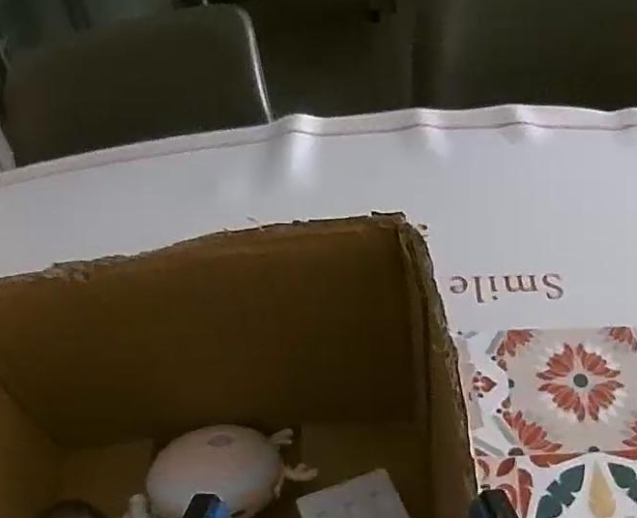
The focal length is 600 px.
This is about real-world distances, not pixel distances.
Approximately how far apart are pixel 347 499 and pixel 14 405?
0.194 meters

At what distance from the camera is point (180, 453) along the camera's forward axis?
11.17 inches

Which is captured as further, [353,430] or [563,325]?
[563,325]

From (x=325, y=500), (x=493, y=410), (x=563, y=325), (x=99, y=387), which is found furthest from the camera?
(x=563, y=325)

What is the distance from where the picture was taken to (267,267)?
242 millimetres

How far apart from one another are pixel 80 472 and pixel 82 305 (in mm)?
136

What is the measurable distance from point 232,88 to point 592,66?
0.442m

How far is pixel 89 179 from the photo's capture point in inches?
24.29

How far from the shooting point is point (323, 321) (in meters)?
0.264

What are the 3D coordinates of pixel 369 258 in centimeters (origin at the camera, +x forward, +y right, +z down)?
(23.8, 2.0, 0.0)

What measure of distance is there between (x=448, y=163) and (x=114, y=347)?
348 mm

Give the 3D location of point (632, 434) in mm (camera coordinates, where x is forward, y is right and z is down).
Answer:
(296, 180, 95)

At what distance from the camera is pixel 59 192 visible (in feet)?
2.015

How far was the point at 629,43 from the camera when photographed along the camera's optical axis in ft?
2.140

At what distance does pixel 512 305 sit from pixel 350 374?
0.494ft

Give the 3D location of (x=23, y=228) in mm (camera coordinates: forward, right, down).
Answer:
(574, -309, -41)

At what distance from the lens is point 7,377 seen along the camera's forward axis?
0.289 meters

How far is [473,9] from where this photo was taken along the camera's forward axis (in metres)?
0.695

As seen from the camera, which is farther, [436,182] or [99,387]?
[436,182]

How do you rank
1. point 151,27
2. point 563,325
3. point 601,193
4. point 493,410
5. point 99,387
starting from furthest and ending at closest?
point 151,27
point 601,193
point 563,325
point 493,410
point 99,387

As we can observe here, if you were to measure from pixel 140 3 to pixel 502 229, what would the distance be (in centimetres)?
136.8

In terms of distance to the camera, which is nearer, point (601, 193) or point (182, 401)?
point (182, 401)

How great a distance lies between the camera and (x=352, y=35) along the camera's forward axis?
8.238 ft
